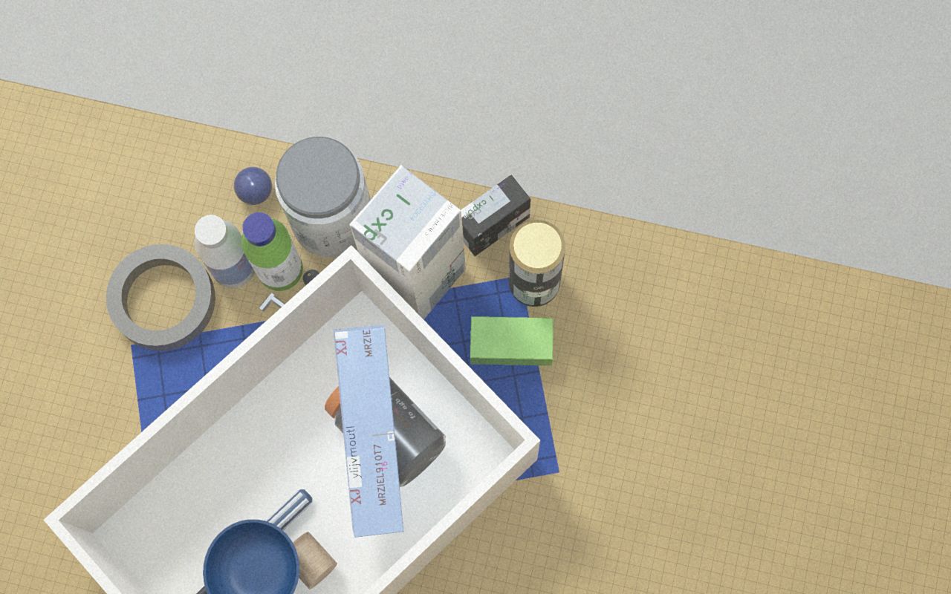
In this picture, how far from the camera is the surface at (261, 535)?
4.6 ft

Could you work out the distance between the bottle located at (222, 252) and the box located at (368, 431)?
0.8 ft

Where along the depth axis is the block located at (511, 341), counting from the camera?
4.8 ft

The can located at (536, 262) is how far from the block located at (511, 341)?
0.4 ft

